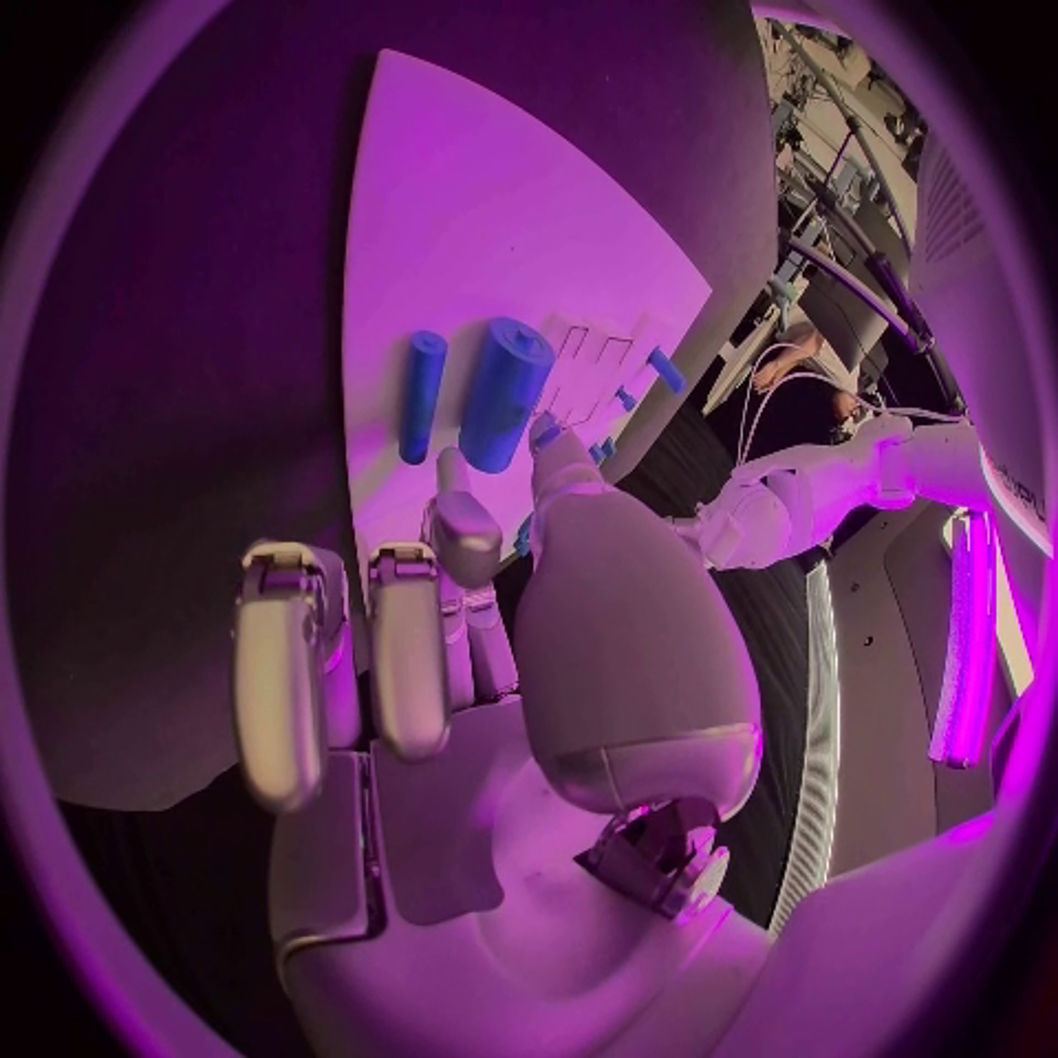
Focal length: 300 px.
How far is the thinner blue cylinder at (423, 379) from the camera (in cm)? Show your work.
Actual size ≈ 4.8 cm
Edges: (409, 461), (431, 333)
Size in the image = √((431 − 409)² + (461 − 333)²) = 130 px
Distance = focal length × actual size ÷ size in the image = 300 × 4.8 ÷ 130 = 11.1 cm
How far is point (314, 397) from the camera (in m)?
0.091
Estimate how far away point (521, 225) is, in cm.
9.5
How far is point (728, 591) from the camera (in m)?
1.410
